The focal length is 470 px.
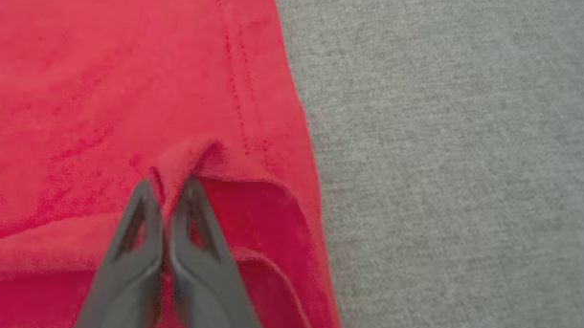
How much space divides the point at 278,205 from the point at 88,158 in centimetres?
5.6

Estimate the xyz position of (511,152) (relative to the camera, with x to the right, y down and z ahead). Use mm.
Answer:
(57, -3, 137)

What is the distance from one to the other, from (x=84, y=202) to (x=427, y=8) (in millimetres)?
124

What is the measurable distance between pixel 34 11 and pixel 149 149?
0.265 ft

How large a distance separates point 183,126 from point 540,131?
0.317ft

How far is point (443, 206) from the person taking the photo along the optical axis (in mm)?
126

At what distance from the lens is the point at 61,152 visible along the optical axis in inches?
4.97

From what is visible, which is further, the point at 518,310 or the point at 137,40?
the point at 137,40

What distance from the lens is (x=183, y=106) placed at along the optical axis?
0.138m

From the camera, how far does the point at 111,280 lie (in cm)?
7.1

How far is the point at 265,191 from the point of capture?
0.120 m

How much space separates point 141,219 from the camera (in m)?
0.086

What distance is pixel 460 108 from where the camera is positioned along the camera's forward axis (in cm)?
14.3

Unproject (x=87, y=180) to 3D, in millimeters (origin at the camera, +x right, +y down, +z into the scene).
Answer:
(-56, 4, 122)

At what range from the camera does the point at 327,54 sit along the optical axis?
151 millimetres

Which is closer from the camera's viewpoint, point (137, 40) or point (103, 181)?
point (103, 181)

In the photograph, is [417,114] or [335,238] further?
[417,114]

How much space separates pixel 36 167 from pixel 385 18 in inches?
4.67

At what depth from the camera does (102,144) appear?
0.129m

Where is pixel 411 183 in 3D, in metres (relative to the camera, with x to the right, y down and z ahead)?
(0.030, 0.005, 0.129)

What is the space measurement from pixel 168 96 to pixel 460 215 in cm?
8.6
